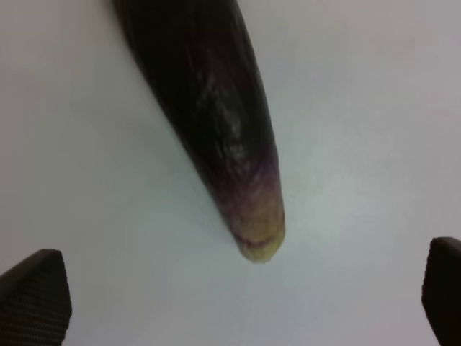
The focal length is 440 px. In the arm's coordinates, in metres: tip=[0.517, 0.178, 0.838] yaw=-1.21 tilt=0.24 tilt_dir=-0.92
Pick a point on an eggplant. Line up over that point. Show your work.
Eggplant: at (191, 47)
Spot straight below the gripper: (202, 189)
Gap right in the image: about -0.004 m
Gap up in the image: about 0.057 m
Image right, in the arm's axes = (cos(yaw), sin(yaw)) = (cos(-1.21), sin(-1.21)) = (0.353, -0.936)
Image up, in the arm's axes = (-sin(yaw), cos(yaw)) = (0.936, 0.353)
Move = gap right * image right + gap up * image up = -0.004 * (0.353, -0.936) + 0.057 * (0.936, 0.353) = (0.052, 0.024) m
Goal = tip + move = (0.517, 0.178) + (0.052, 0.024) = (0.569, 0.202) m
Length of the move = sqrt(0.052^2 + 0.024^2) = 0.057 m
Lined up before moving (within 0.02 m)? 0.057 >= 0.02, so no
